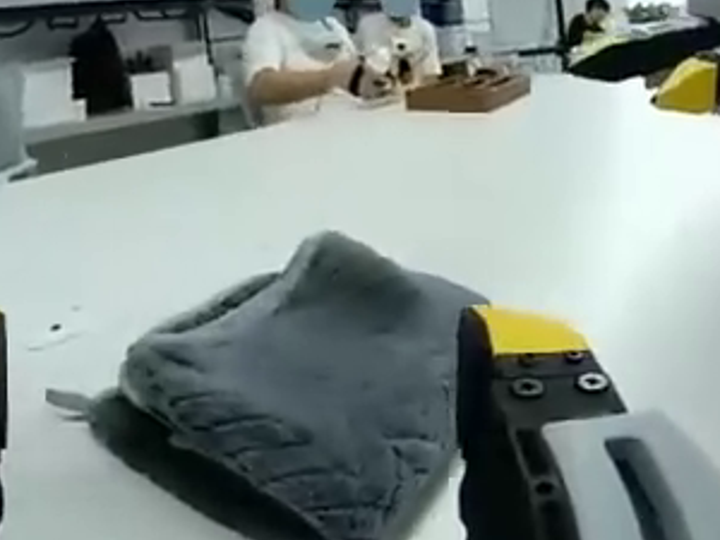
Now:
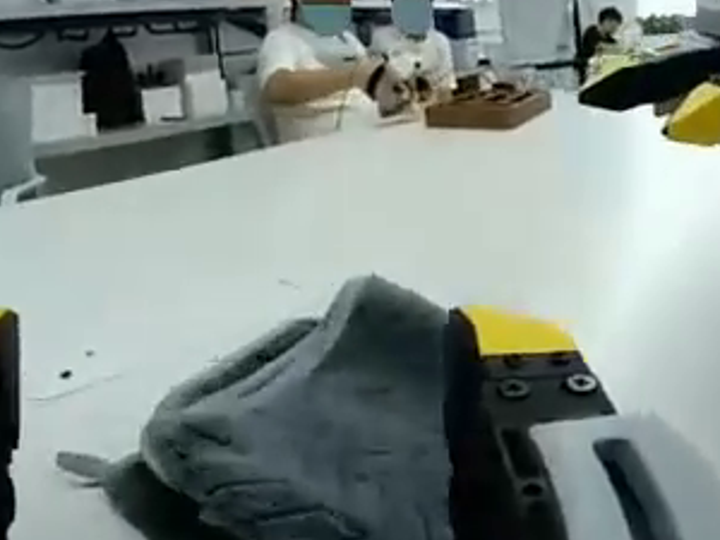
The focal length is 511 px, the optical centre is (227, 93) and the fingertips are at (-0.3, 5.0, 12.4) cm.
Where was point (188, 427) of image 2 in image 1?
[155, 350]
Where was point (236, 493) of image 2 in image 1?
[196, 403]
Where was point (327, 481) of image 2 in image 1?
[279, 392]
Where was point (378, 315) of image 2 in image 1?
[332, 262]
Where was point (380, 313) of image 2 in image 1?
[334, 260]
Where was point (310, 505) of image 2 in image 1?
[262, 413]
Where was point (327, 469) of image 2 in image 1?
[279, 382]
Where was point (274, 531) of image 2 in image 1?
[229, 436]
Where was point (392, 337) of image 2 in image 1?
[345, 279]
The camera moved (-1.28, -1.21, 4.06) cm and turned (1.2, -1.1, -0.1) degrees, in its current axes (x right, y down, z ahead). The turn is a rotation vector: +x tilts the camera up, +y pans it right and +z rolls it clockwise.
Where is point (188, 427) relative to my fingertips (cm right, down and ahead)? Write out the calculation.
In image 1: (155, 350)
Lens distortion: too large to triangulate
Estimated depth ≈ 18.4 cm
Right of the camera ≈ -1.7 cm
Down from the camera ≈ 14.3 cm
Offset = (right, down, depth) - fingertips = (-1.7, 14.3, 18.4) - (-0.3, 5.0, 12.4) = (-1.4, 9.3, 6.0) cm
Between the fingers? no
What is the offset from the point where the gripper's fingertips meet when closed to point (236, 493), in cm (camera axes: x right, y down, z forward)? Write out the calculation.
In image 1: (196, 403)
Lens distortion: too large to triangulate
Estimated depth ≈ 14.8 cm
Right of the camera ≈ 0.3 cm
Down from the camera ≈ 15.0 cm
Offset = (right, down, depth) - fingertips = (0.3, 15.0, 14.8) - (-0.3, 5.0, 12.4) = (0.6, 10.0, 2.4) cm
Between the fingers? no
